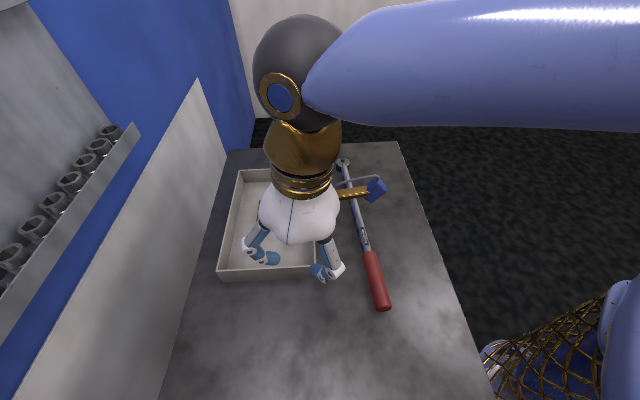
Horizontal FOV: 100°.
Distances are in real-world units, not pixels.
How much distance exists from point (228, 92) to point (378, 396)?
1.744 meters

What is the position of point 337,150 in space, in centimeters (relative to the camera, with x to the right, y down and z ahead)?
(1.5, -4.2, 23.0)

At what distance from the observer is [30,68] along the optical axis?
0.489m

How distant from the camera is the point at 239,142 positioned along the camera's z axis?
1893 millimetres

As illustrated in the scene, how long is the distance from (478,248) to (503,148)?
1030 mm

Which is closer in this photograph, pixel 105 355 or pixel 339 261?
pixel 339 261

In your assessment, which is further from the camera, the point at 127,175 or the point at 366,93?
the point at 127,175

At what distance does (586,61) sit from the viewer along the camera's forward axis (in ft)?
0.334

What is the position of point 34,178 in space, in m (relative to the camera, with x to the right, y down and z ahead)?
(-0.514, -0.039, 0.486)

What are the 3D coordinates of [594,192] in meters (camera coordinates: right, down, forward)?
(1.797, -0.049, 1.767)

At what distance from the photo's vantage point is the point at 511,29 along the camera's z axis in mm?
110

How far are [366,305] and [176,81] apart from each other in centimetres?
106.9

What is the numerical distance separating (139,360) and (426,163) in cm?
193.3

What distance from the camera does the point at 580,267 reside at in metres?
1.424

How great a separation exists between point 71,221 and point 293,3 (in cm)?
194.0

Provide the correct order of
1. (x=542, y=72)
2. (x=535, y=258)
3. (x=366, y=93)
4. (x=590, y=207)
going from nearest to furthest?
(x=542, y=72) → (x=366, y=93) → (x=535, y=258) → (x=590, y=207)

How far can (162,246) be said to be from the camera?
2.924ft

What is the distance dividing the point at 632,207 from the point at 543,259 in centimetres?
81.2

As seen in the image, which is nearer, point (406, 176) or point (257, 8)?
point (406, 176)

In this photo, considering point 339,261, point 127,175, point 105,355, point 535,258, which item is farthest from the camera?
point 535,258

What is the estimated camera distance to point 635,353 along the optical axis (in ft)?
1.311

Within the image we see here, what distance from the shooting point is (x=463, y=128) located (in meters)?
2.278

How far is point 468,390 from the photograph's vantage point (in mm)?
438
